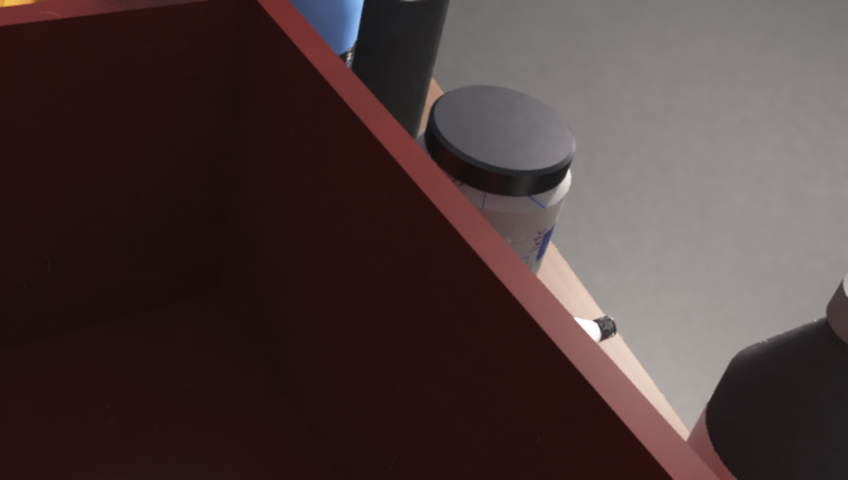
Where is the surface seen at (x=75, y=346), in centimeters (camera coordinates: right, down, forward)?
(-16.0, 4.9, 51.2)

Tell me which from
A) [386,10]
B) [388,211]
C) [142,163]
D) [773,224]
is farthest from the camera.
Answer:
[773,224]

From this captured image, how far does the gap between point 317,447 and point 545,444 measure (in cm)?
17.2

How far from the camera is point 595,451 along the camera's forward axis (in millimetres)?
328

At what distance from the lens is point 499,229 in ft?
1.62

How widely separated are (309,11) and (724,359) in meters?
1.47

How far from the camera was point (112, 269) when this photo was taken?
50.7 centimetres

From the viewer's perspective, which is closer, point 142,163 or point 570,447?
point 570,447

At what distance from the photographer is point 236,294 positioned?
53.9cm

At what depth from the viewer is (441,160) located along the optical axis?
48.9 centimetres

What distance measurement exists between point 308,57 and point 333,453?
17.4cm

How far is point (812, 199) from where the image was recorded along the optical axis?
87.69 inches

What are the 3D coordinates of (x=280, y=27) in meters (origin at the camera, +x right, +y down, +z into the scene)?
(-0.056, -0.083, 0.436)

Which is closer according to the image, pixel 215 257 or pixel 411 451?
pixel 411 451

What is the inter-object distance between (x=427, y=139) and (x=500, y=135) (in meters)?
0.03

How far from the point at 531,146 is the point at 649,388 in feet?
0.51

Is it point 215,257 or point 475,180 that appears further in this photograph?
point 215,257

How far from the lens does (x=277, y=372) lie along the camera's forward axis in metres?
0.52

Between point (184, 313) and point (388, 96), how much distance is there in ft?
0.56

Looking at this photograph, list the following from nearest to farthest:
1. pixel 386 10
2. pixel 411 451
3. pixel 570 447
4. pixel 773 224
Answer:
pixel 570 447
pixel 411 451
pixel 386 10
pixel 773 224

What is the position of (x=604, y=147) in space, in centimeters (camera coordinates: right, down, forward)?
(35.8, -18.4, 222.0)

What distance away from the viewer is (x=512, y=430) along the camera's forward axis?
363 millimetres

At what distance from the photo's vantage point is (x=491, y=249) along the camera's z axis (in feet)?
1.18
